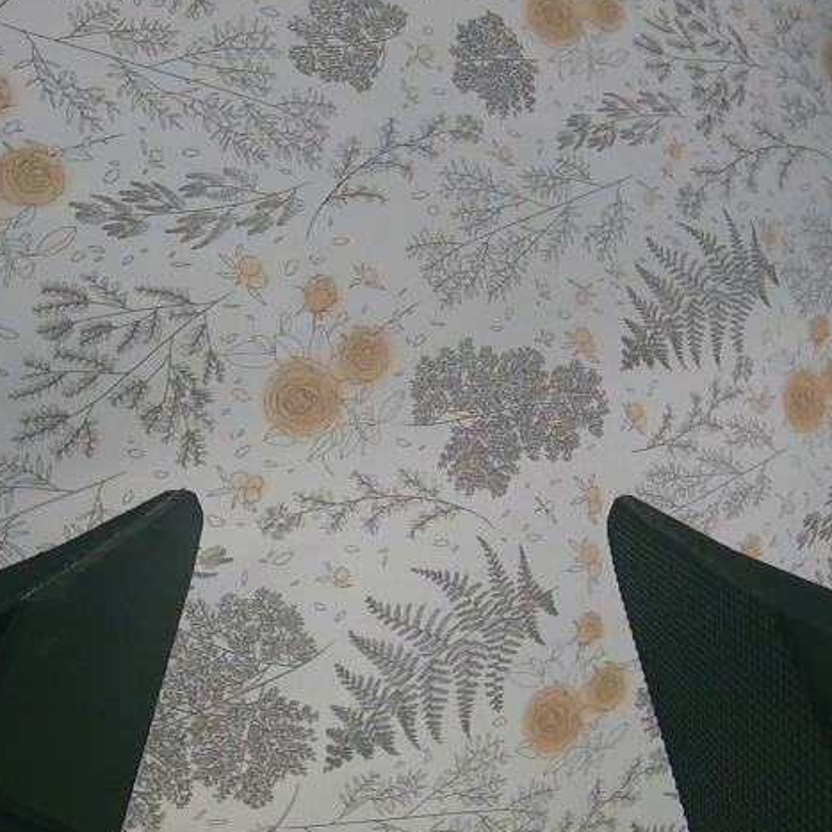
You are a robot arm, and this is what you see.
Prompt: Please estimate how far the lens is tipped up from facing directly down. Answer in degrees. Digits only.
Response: 23

